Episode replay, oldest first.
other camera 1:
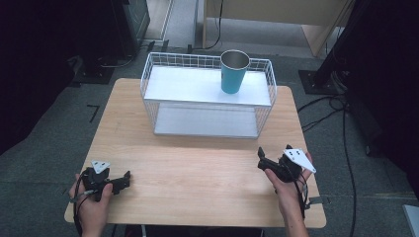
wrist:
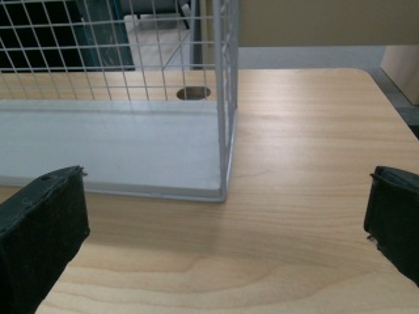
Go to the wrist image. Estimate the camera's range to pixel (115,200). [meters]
0.252 m
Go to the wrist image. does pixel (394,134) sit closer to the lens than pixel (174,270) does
No
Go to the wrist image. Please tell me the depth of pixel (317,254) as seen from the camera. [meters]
0.201 m
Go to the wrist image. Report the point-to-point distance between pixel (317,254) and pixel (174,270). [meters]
0.100 m
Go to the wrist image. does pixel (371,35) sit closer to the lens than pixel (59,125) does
No
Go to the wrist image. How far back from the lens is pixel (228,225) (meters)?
0.224 m
